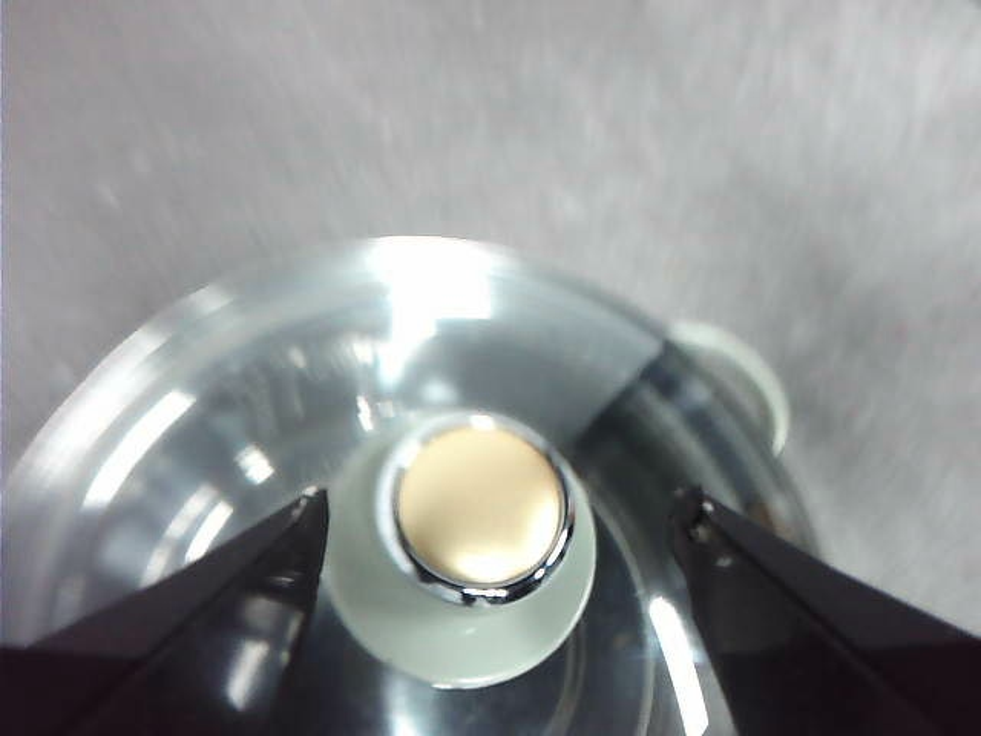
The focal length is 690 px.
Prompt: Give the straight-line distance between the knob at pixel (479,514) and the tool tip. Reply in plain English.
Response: Straight-line range from the fingertips to the knob at pixel (479,514): 1.1 inches.

